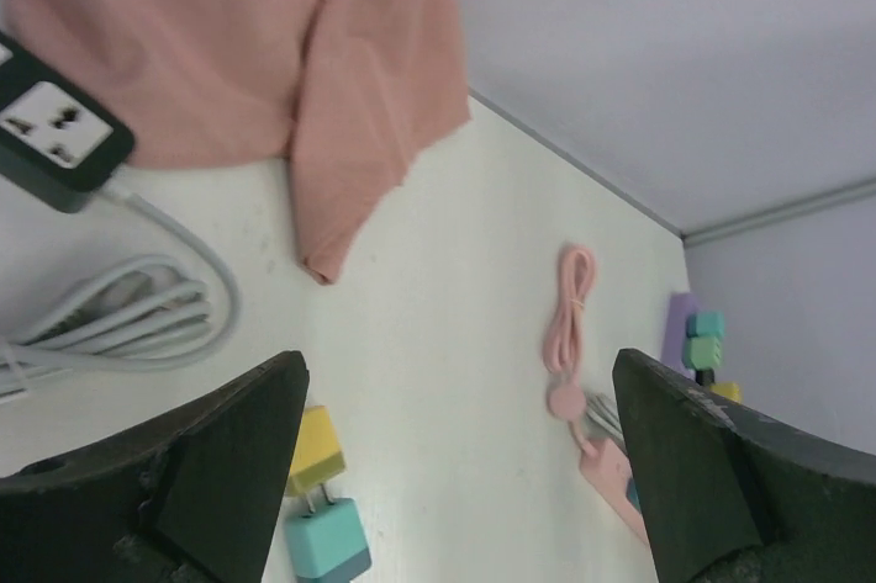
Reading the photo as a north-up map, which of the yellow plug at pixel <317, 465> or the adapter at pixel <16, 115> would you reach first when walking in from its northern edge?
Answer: the adapter
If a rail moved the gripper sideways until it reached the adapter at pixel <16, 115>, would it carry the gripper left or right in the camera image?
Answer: left
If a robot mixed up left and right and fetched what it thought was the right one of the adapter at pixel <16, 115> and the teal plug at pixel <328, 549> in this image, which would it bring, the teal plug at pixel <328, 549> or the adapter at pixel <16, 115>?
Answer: the adapter
